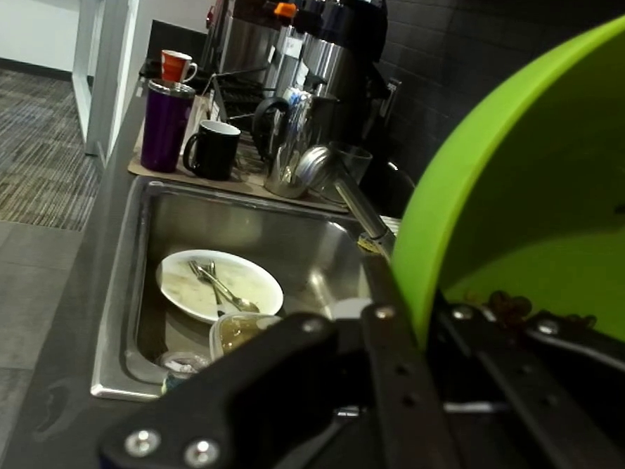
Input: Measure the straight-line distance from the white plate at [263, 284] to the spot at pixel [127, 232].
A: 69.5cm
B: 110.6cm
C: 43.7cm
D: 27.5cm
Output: D
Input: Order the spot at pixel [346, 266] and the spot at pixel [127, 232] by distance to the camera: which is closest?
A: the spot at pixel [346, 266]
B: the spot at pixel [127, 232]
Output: B
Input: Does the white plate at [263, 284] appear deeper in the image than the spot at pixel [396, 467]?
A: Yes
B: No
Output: A
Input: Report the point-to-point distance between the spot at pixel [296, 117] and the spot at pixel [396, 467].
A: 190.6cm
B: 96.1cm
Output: B
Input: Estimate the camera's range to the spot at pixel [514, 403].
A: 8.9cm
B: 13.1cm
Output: A
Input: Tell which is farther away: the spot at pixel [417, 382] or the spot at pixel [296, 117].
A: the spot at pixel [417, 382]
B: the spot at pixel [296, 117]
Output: B
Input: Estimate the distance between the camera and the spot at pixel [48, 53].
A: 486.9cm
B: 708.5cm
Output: A
